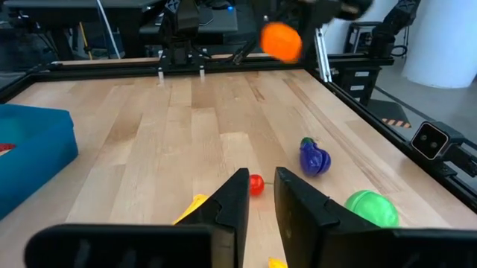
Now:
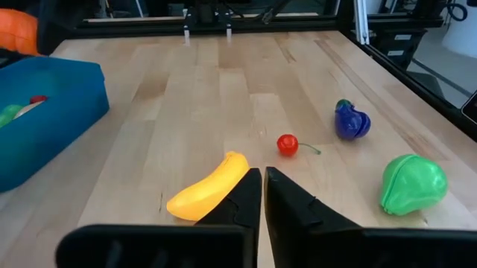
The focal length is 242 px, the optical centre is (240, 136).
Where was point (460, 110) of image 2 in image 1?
[411, 143]
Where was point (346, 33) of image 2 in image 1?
[311, 71]
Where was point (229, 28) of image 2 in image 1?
[202, 69]
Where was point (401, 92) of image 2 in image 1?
[360, 127]
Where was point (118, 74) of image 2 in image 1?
[90, 117]
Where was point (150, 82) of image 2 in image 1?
[122, 124]
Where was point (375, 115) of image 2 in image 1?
[337, 149]
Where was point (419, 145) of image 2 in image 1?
[377, 178]
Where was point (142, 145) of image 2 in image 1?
[110, 191]
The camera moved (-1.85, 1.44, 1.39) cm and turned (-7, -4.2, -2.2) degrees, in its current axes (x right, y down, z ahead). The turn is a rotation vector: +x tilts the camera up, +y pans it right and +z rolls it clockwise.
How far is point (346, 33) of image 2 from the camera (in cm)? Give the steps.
Match in image 1: (311, 71)
Lens distortion: small
Corrected for the turn = (311, 71) rotated by (7, 4.2, 2.2) degrees = (337, 39)
Shift in x = 337 − 346 = -9 px, too small to triangulate
Depth by eye ≈ 63.4 cm
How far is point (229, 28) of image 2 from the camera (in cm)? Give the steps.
Match in image 1: (202, 69)
Lens distortion: small
Corrected for the turn = (202, 69) rotated by (7, 4.2, 2.2) degrees = (222, 35)
Shift in x = 222 − 229 = -7 px, too small to triangulate
Depth by eye ≈ 60.9 cm
